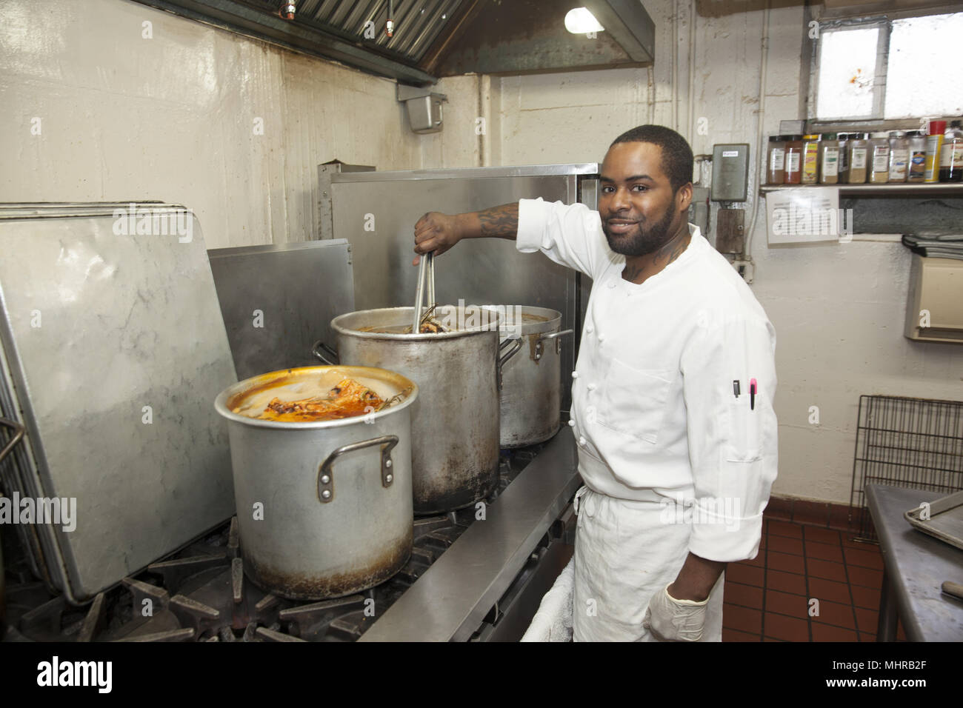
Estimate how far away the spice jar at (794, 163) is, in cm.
342.8
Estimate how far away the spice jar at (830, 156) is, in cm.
334.8
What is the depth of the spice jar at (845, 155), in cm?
335.4
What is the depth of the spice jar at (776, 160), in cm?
346.9
